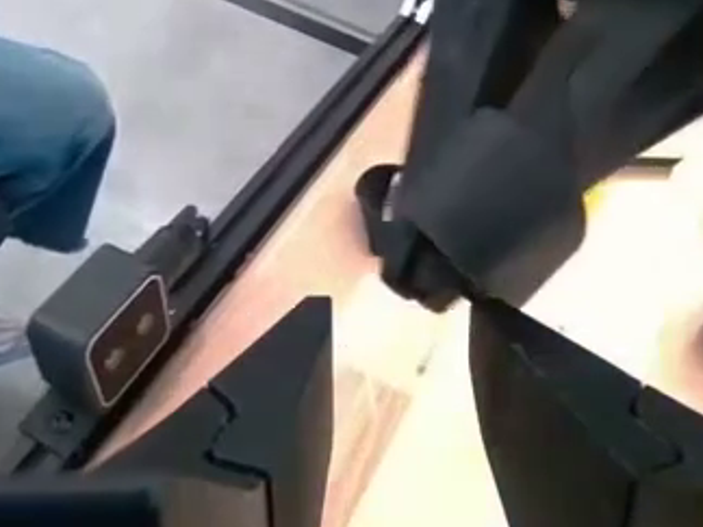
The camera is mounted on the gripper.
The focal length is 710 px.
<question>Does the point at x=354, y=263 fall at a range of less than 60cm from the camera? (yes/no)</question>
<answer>Yes</answer>
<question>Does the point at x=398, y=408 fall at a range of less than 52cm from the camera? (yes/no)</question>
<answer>Yes</answer>
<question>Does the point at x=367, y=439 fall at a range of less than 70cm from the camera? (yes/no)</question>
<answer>Yes</answer>
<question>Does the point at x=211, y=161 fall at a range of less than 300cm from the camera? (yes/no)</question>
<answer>Yes</answer>
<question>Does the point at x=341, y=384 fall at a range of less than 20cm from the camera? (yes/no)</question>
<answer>No</answer>
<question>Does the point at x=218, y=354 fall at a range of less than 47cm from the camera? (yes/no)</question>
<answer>Yes</answer>
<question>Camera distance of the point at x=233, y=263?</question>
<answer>That's 33.9cm.</answer>
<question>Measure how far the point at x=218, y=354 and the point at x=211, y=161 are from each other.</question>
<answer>They're about 118.9cm apart.</answer>
